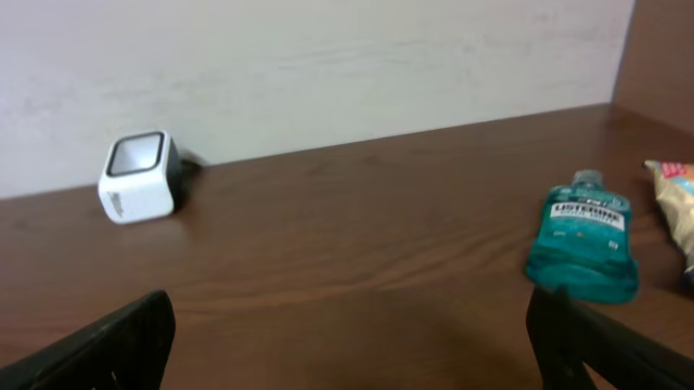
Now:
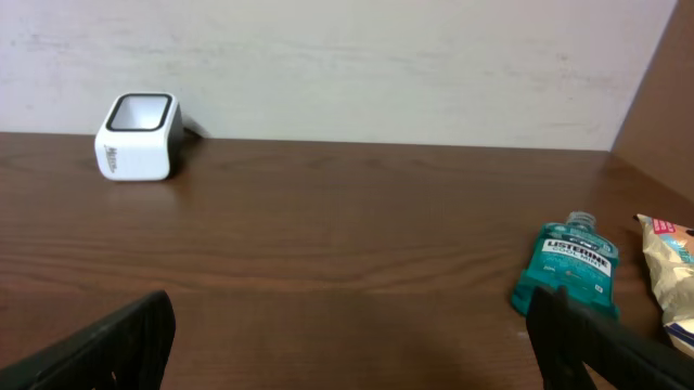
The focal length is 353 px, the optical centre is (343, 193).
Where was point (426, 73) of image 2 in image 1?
[407, 61]
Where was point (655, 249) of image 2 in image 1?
[668, 194]
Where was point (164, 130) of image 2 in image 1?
[161, 166]
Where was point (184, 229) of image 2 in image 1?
[195, 258]
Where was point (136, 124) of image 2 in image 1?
[134, 165]
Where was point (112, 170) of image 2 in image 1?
[119, 214]
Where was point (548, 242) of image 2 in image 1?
[555, 206]
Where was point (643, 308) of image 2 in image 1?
[664, 257]
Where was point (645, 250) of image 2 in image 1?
[659, 197]
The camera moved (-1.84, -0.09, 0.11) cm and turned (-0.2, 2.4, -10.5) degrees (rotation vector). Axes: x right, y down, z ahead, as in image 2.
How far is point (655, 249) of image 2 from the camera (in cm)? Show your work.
In image 1: (668, 194)
Lens distortion: small
With the camera's turn undone = (668, 194) rotated by (0.2, -2.4, 10.5) degrees = (636, 248)
Parallax in x = 636 − 655 = -19 px
Pixels from centre = 636 − 343 = 293 px
Depth = (focal length × move right − pixels from centre × move ahead) / parallax = (353 × (-1.84) − 293 × 0.11) / (-19) = (-649.52 − 32.23) / (-19) = -681.75 / (-19) = 35.9 cm
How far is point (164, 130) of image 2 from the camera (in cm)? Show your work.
In image 1: (161, 166)
Lens distortion: small
With the camera's turn undone = (161, 166) rotated by (0.2, -2.4, 10.5) degrees = (150, 129)
Parallax in x = 150 − 164 = -14 px
Pixels from centre = 150 − 343 = -193 px
Depth = (focal length × move right − pixels from centre × move ahead) / parallax = (353 × (-1.84) − (-193) × 0.11) / (-14) = (-649.52 − (-21.23)) / (-14) = -628.29 / (-14) = 44.9 cm
